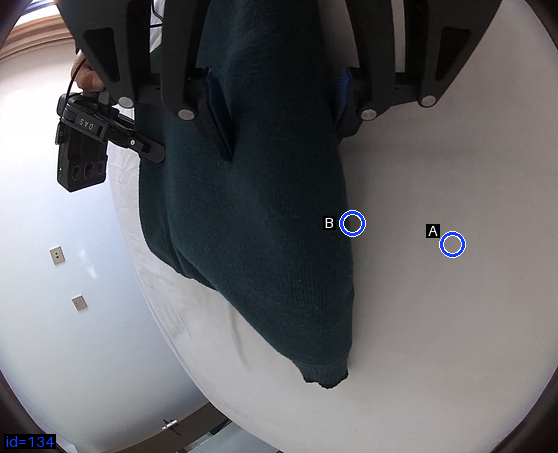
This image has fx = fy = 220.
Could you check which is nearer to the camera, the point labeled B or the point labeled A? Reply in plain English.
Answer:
The nearer one is the point labeled A.
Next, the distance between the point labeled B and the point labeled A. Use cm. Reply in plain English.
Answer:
Around 6.0 cm, point to point.
